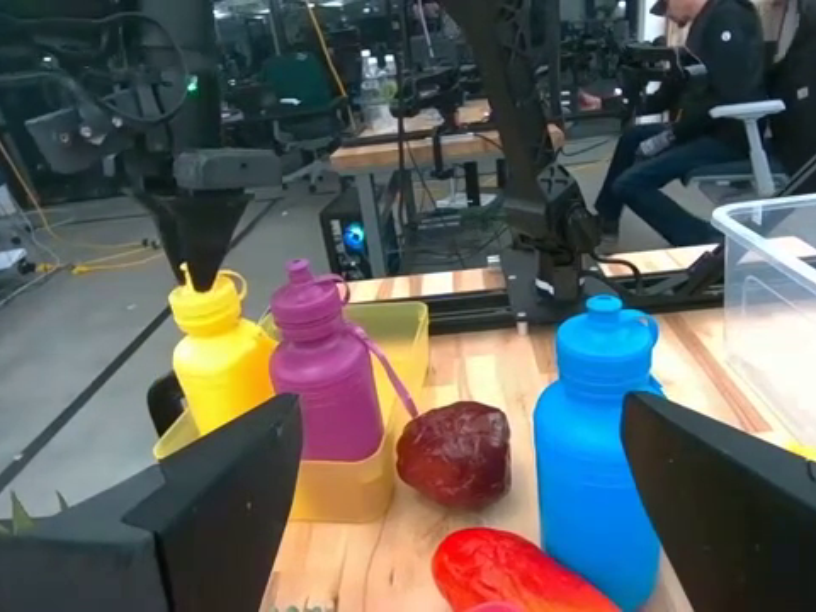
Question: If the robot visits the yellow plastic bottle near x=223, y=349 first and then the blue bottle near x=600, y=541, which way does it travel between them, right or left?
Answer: right

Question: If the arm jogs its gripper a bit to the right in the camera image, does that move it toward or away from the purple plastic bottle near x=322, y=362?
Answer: away from

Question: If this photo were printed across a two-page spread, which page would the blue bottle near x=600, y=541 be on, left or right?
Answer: right

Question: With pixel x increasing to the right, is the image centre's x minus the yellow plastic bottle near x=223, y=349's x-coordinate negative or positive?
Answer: positive

